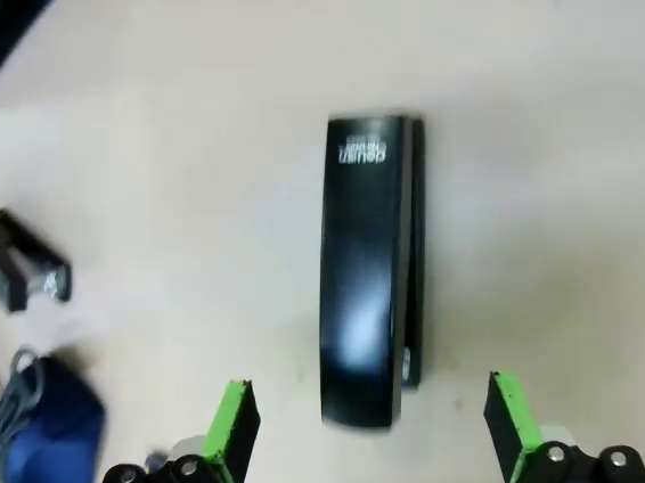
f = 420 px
Q: Compute the real length of the long black stapler at pixel column 368, row 268.
A: 11.1 cm
